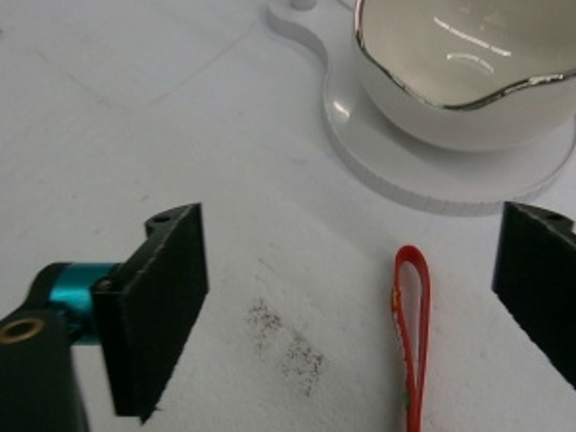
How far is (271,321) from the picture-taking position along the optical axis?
0.710ft

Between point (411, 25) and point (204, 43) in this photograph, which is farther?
point (204, 43)

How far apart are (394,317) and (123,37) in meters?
0.29

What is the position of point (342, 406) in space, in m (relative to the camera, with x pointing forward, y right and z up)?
(0.195, 0.026, -0.089)

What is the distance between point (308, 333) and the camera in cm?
21.3

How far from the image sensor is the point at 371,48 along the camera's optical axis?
240 millimetres

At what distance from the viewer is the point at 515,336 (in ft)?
0.68

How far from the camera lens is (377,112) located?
10.52 inches

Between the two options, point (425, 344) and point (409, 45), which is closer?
point (425, 344)

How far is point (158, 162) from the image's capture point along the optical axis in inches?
10.67

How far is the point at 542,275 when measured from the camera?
0.286 feet

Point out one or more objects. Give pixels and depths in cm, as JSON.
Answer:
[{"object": "bowl", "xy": [486, 60], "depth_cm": 26.6}]

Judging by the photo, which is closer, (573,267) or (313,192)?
(573,267)

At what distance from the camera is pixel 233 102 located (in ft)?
0.96

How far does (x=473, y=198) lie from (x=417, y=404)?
0.377 ft

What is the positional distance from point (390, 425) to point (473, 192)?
13.2cm

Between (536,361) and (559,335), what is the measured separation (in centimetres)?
14.3

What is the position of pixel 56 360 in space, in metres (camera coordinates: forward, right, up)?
(0.059, -0.032, -0.020)
